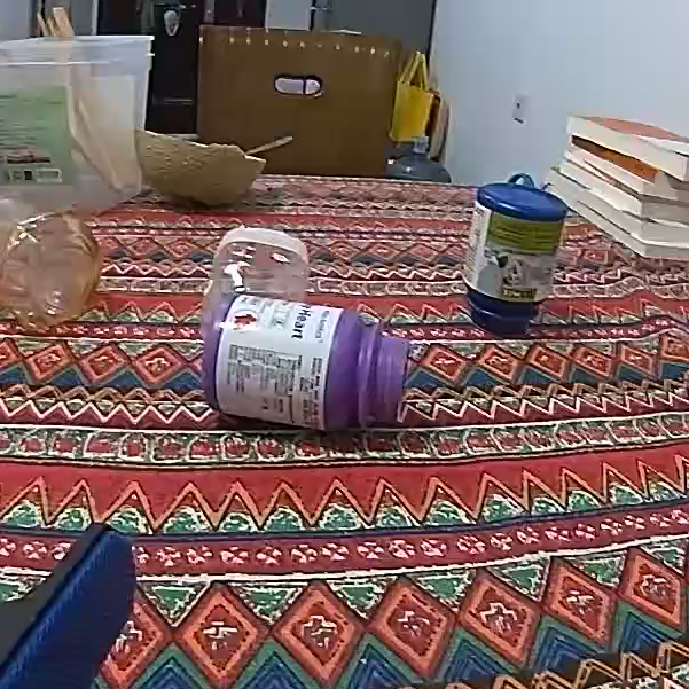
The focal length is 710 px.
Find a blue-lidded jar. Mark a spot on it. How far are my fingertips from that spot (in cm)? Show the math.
Where the fingertips would meet: at (412, 512), depth ~ 13.1 cm
Blue-lidded jar: at (519, 224), depth ~ 44.7 cm
Ahead = object depth - fingertip depth = 44.7 - 13.1 = 31.6 cm
Right of the fingertips ~ 6.8 cm
Down from the fingertips ~ -10.2 cm
Distance = sqrt(ahead**2 + right**2 + down**2) = sqrt(31.6**2 + 6.8**2 + (-10.2)**2) = 33.9 cm
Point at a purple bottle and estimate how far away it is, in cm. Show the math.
Location: (296, 362)
Opposite edges: (202, 347), (405, 381)
Size in pixels = sqrt((405 - 202)**2 + (381 - 347)**2) = 206 px
Physical size ~ 10.0 cm
Distance = focal length * physical size / size in pixels = 710 * 10.0 / 206 = 34.5 cm
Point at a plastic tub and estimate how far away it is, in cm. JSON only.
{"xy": [67, 104], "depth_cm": 60.3}
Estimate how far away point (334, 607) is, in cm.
25.3
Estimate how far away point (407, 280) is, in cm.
57.3
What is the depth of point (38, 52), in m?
0.580
